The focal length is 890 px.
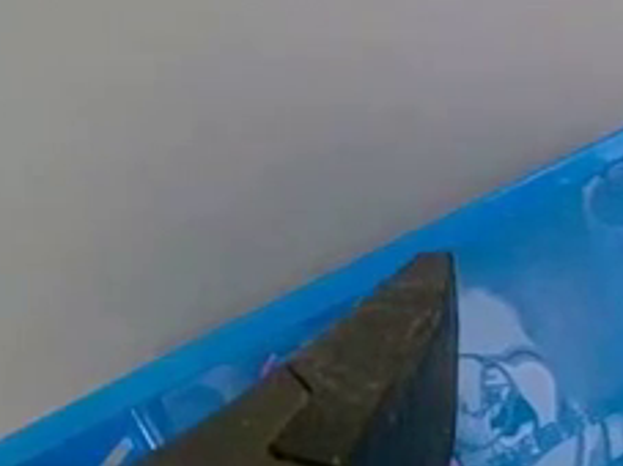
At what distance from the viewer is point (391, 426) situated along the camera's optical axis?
7.2cm

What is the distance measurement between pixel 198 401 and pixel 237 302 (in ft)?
0.071

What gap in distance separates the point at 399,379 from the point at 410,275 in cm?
2.4

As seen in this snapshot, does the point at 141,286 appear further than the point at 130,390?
Yes

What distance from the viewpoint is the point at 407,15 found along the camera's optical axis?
0.188 m

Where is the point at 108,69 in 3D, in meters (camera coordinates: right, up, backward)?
(-0.040, 0.034, -0.191)

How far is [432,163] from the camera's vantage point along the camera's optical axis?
193mm

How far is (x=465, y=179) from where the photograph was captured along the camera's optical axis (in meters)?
0.193

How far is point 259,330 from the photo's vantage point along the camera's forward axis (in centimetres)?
14.0

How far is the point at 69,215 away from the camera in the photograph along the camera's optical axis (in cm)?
19.5

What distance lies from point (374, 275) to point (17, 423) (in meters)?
0.099

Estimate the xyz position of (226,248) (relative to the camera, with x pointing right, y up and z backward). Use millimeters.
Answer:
(-17, -3, -196)

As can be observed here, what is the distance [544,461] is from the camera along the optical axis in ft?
0.657

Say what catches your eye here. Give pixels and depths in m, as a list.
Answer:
- blue tray [588, 319]: 0.196 m

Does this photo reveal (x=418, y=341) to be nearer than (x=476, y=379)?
Yes

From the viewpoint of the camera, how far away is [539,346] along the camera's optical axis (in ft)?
0.645

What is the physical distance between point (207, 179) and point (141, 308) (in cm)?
3.0

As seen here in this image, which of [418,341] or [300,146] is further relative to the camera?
[300,146]
